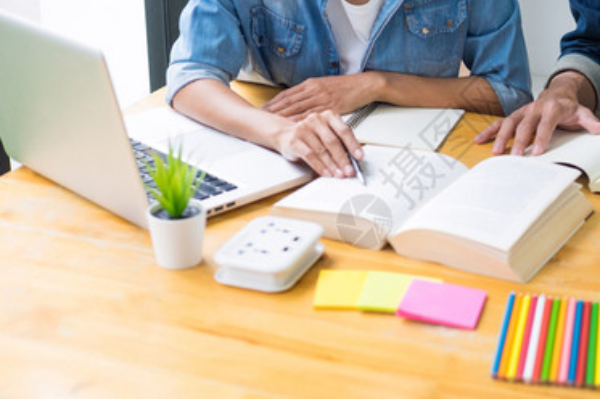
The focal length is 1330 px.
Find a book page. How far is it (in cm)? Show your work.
Position in the image: (494, 201)
Edges: (393, 238), (579, 172)
Span in pixels = sqrt((579 - 393)^2 + (238 - 172)^2) = 197 px
Physical span: about 18.9 cm
Distance from the camera = focal length * physical span / span in pixels = 1330 * 18.9 / 197 = 127.6 cm
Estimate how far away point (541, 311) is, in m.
1.156
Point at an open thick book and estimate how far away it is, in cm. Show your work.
Position in the image: (449, 208)
Edges: (279, 201), (584, 218)
Span in pixels = sqrt((584 - 279)^2 + (218 - 201)^2) = 305 px
Physical span: about 29.3 cm
Distance from the camera = focal length * physical span / span in pixels = 1330 * 29.3 / 305 = 127.8 cm
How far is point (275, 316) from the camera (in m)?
1.154
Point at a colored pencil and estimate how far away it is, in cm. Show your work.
Position in the image: (504, 337)
Edges: (496, 377), (513, 292)
Span in pixels = sqrt((513 - 496)^2 + (377 - 292)^2) = 87 px
Physical span: about 7.3 cm
Distance from the camera = focal length * physical span / span in pixels = 1330 * 7.3 / 87 = 111.6 cm
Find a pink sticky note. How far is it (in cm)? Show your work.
Position in the image: (443, 304)
Edges: (402, 300), (481, 308)
Span in pixels = sqrt((481 - 402)^2 + (308 - 300)^2) = 79 px
Physical span: about 7.0 cm
Distance from the camera = focal length * physical span / span in pixels = 1330 * 7.0 / 79 = 117.8 cm
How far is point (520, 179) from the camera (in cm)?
131.1
